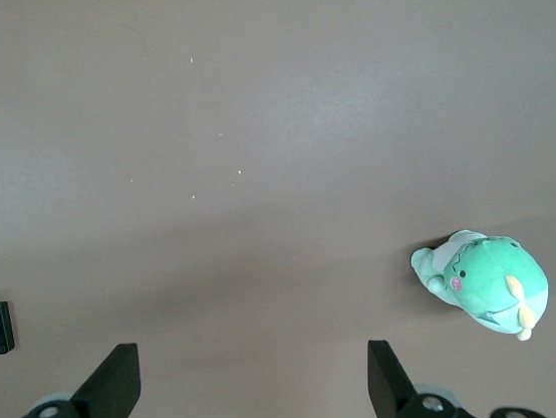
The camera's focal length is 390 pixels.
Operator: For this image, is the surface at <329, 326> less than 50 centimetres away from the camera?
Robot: no
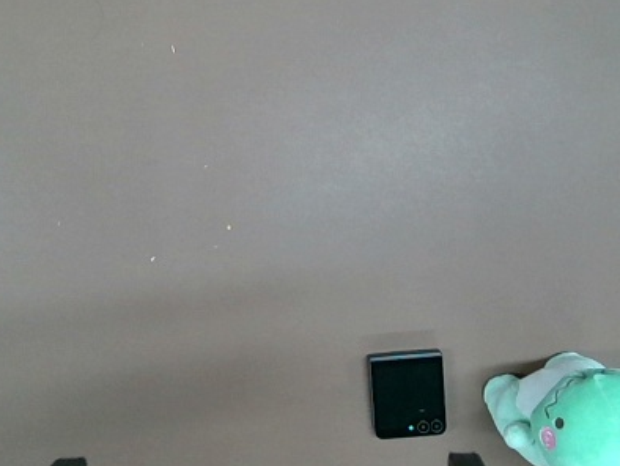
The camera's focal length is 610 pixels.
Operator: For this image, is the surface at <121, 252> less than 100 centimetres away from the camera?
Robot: yes
